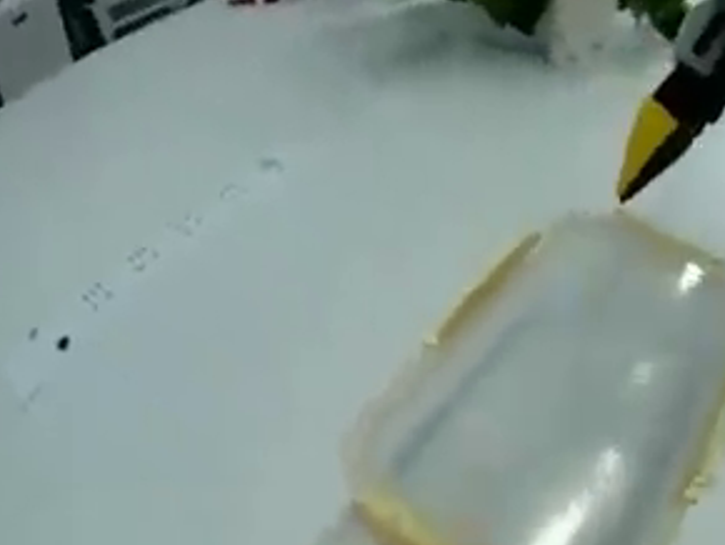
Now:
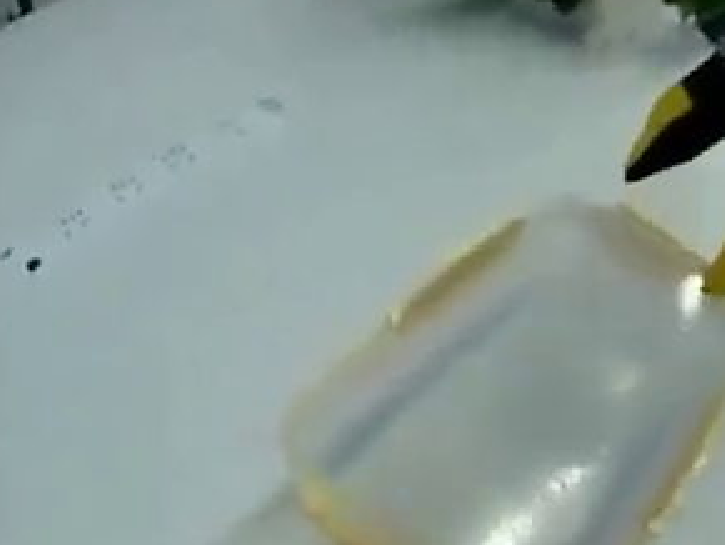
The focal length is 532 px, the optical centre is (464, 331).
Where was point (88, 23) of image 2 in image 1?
[70, 106]
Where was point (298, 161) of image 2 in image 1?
[303, 212]
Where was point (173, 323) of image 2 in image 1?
[212, 377]
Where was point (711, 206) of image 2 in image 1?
[693, 195]
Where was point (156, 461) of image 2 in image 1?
[217, 506]
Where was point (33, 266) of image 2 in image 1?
[62, 344]
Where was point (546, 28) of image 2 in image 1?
[511, 52]
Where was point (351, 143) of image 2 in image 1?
[349, 189]
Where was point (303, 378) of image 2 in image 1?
[345, 410]
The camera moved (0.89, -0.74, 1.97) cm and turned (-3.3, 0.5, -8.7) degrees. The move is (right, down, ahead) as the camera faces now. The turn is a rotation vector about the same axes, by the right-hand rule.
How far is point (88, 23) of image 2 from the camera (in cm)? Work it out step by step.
Match in image 1: (70, 106)
Lens distortion: too large to triangulate
Estimated depth ≈ 44.2 cm
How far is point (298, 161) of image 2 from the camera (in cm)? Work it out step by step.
Match in image 1: (303, 212)
Lens distortion: too large to triangulate
Estimated depth ≈ 32.1 cm
